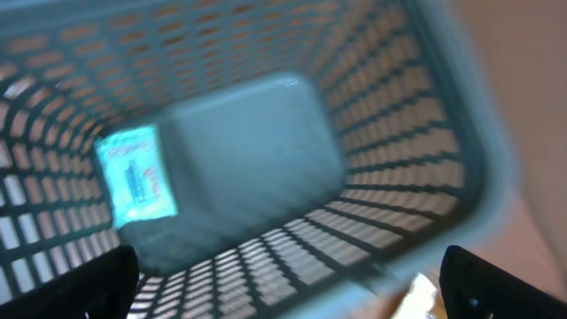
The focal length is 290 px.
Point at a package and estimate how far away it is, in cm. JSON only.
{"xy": [128, 150], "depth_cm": 39.5}
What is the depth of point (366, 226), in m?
0.314
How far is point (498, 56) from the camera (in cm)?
56.6
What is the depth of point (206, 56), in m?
0.345
